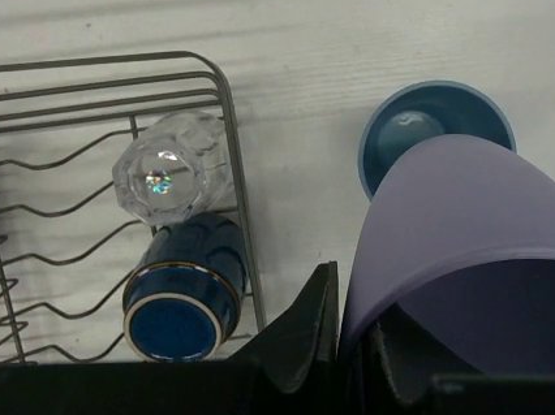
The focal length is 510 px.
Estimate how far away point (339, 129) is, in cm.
34.8
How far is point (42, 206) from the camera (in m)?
0.353
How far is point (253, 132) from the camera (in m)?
0.348
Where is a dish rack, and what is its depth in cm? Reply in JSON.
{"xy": [38, 143], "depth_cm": 34.5}
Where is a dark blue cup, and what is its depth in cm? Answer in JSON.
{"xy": [186, 286], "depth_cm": 25.7}
